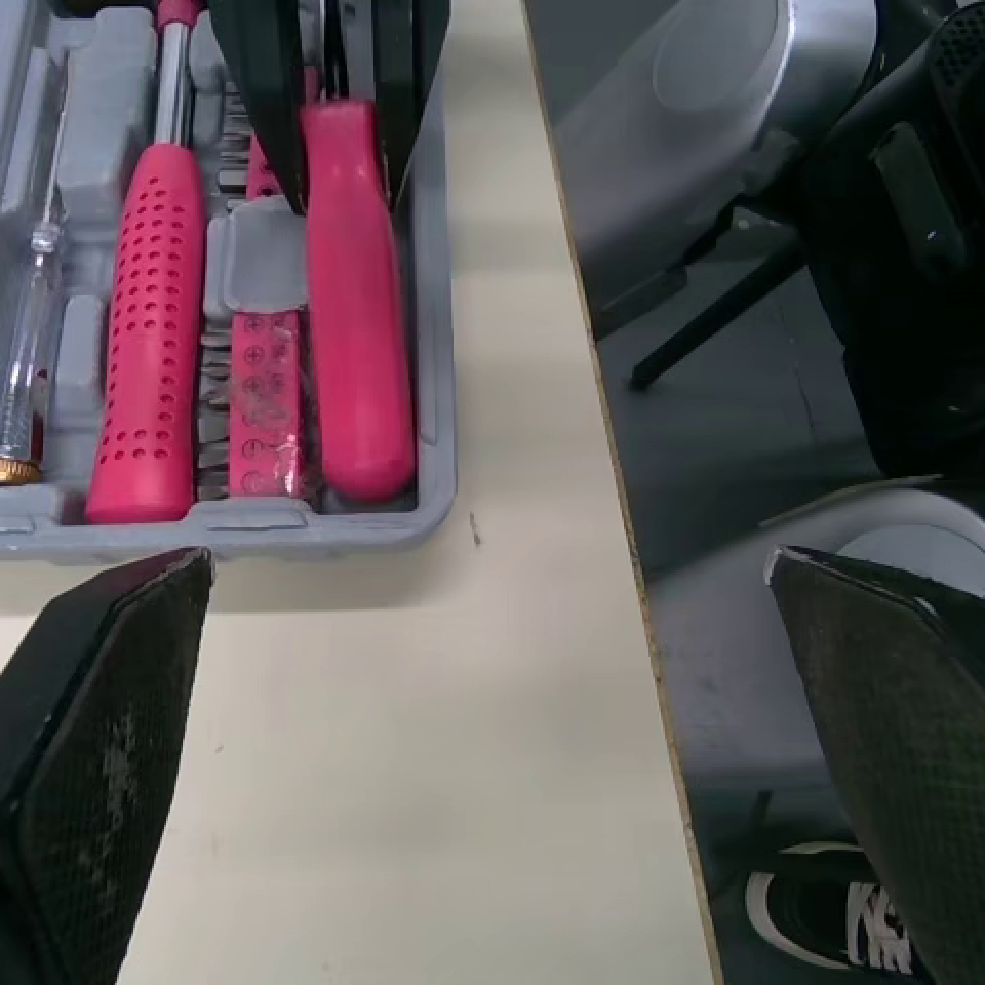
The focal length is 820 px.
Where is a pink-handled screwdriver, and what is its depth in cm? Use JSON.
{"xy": [144, 452], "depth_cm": 17.6}
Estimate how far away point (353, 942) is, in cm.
16.3
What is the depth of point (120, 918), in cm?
7.0
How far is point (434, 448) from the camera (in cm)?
17.7
